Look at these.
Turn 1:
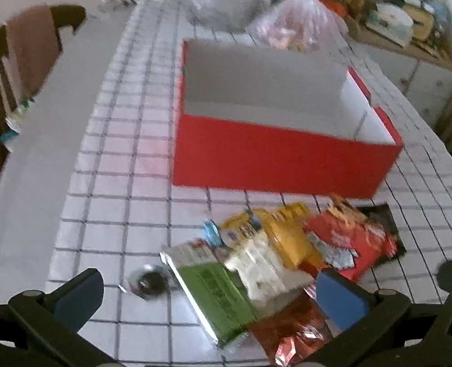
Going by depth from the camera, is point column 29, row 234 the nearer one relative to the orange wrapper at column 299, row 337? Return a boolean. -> false
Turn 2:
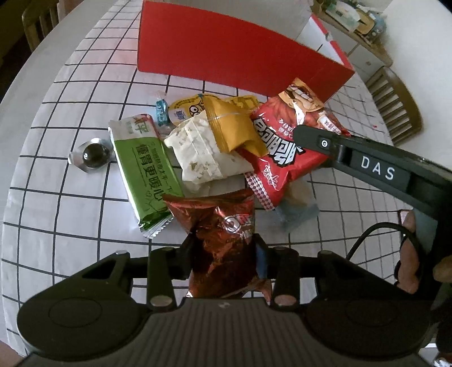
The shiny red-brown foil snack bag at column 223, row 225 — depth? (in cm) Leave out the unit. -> 13.0
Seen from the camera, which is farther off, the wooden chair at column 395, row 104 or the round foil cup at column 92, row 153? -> wooden chair
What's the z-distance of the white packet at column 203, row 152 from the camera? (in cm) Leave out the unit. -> 17.5
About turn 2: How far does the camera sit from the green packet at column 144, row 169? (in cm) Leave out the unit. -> 17.5
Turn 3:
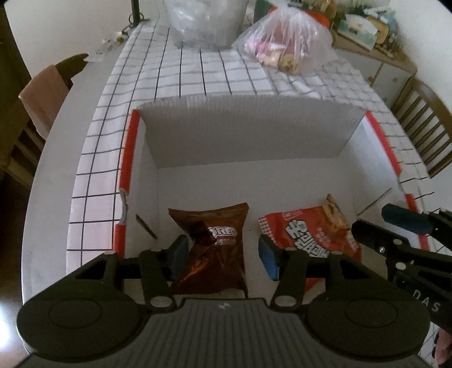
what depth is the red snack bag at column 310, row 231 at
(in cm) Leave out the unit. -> 21.7
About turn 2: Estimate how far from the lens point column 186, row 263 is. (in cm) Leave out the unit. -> 10.4
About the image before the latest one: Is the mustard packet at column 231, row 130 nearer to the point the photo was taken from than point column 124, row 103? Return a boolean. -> true
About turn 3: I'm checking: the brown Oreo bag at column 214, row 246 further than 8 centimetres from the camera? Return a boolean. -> true
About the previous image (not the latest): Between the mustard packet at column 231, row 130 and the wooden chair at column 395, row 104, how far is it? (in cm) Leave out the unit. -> 120.2
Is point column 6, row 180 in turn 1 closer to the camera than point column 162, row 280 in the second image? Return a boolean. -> false
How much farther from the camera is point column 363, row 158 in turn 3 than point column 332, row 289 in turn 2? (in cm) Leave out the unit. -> 17.6
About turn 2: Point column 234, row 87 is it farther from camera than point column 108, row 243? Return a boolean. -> true
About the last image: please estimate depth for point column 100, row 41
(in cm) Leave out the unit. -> 61.2
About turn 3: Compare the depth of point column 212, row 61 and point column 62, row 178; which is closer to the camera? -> point column 62, row 178
